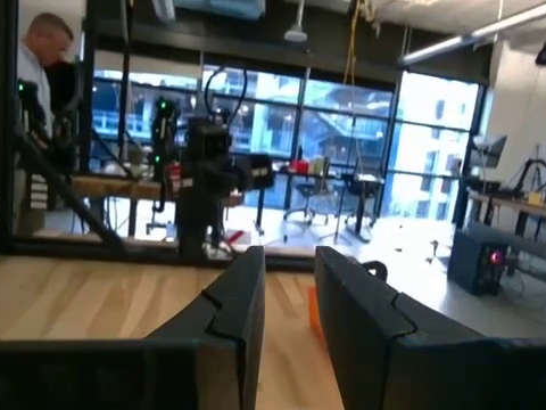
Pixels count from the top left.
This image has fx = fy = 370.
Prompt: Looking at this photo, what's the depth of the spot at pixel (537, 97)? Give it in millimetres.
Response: 4229

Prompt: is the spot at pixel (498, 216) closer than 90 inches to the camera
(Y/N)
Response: N

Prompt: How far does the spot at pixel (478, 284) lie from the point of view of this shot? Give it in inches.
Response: 128

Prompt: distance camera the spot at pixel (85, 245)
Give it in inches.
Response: 29

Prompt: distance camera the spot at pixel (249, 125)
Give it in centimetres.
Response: 453

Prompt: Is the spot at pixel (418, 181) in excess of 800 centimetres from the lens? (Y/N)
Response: N

